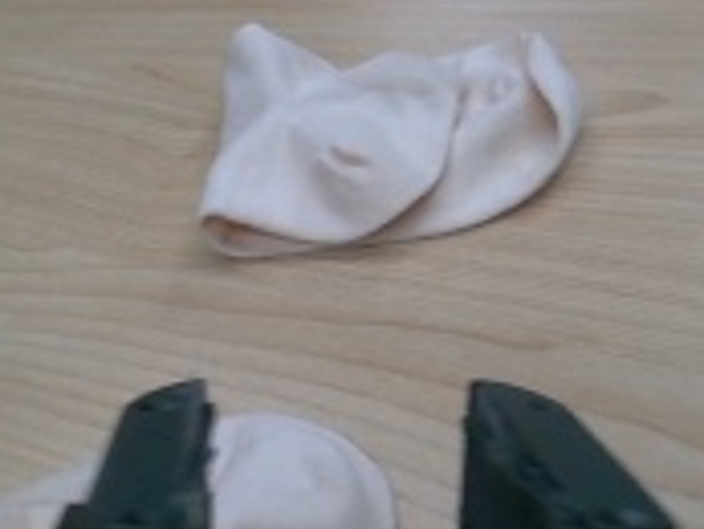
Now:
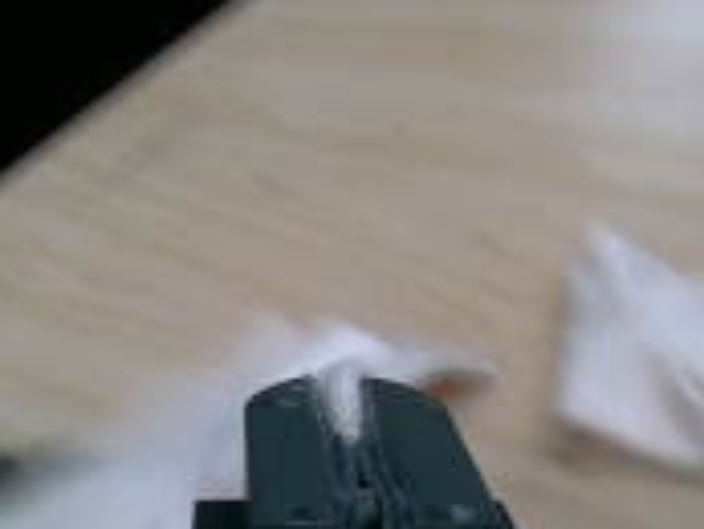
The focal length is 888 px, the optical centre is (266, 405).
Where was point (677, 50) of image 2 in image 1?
out of view
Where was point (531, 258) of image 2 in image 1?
[195, 78]
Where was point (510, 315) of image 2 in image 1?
[173, 135]
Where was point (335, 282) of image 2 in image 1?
[1, 138]
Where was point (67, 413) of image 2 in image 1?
out of view
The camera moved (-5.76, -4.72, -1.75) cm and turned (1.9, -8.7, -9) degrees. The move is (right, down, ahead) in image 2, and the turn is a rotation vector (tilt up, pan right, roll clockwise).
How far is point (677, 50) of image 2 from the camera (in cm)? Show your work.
Same point in image 1: out of view, so can't triangulate
Depth ≈ 38.2 cm
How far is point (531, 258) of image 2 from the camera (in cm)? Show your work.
Same point in image 1: (195, 78)
Lens distortion: small
Without the rotation = (195, 78) rotated by (-1.9, 8.7, 9) degrees = (379, 113)
Parallax in x = 379 − 531 = -152 px
Pixels from centre = 379 − 266 = 113 px
Depth = (focal length × move right − pixels from centre × move ahead) ÷ parallax = (888 × (-5.76) − 113 × (-1.75)) ÷ (-152) = (-5114.88 − (-197.75)) ÷ (-152) = -4917.13 ÷ (-152) = 32.3 cm
